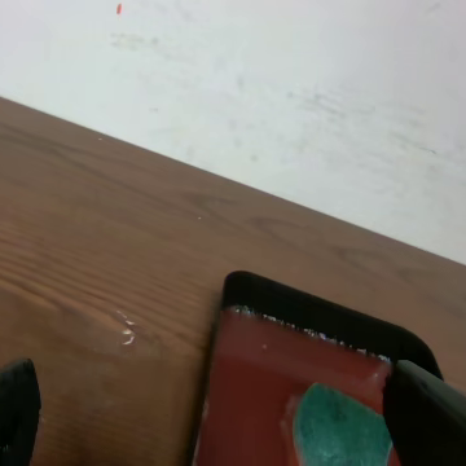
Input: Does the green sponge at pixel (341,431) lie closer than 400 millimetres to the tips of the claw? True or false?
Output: True
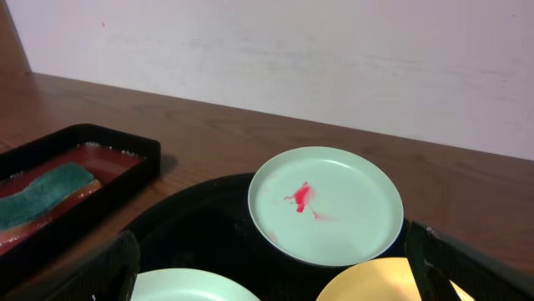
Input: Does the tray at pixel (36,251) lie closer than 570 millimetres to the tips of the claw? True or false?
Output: True
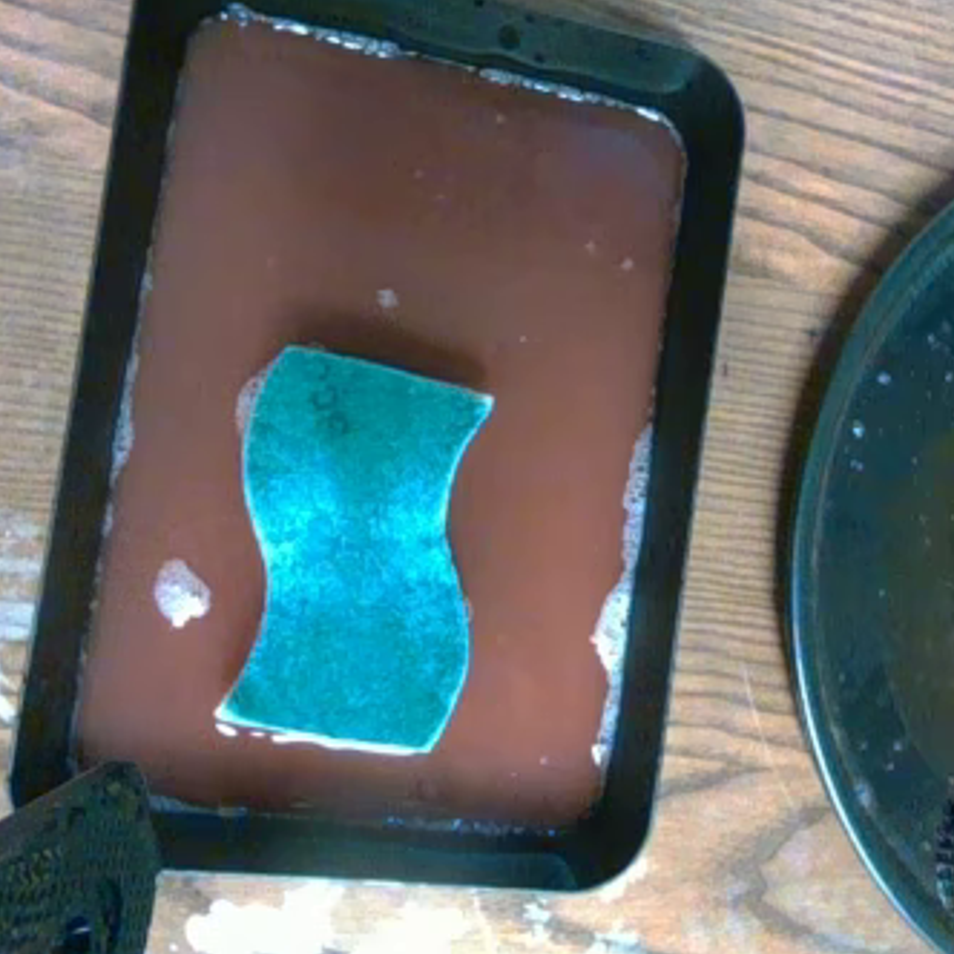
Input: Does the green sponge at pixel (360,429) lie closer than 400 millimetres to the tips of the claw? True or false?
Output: True
